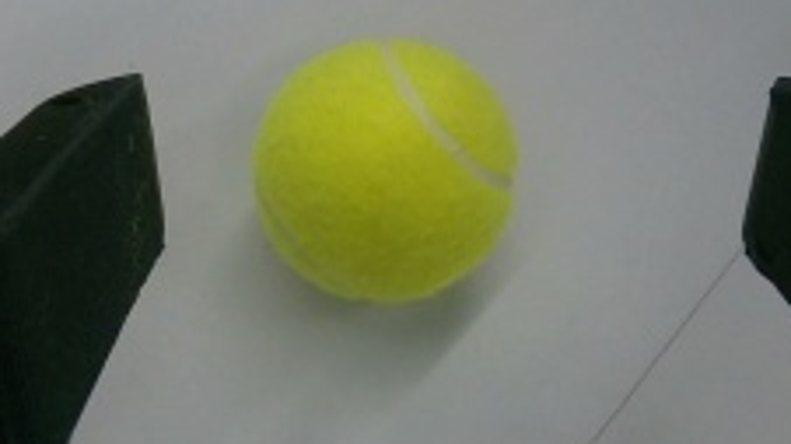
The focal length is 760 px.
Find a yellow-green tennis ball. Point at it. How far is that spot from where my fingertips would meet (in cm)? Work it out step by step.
Where the fingertips would meet: at (439, 152), depth ≈ 10.8 cm
Yellow-green tennis ball: at (386, 152), depth ≈ 16.7 cm
Ahead = object depth − fingertip depth = 16.7 − 10.8 = 5.9 cm
Right of the fingertips ≈ -0.9 cm
Down from the fingertips ≈ -0.3 cm
Total distance = √(ahead² + right² + down²) = √(5.9² + (-0.9)² + (-0.3)²) = 6.0 cm
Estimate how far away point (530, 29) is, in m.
0.271
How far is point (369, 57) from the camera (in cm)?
17.9
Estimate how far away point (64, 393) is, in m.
0.079
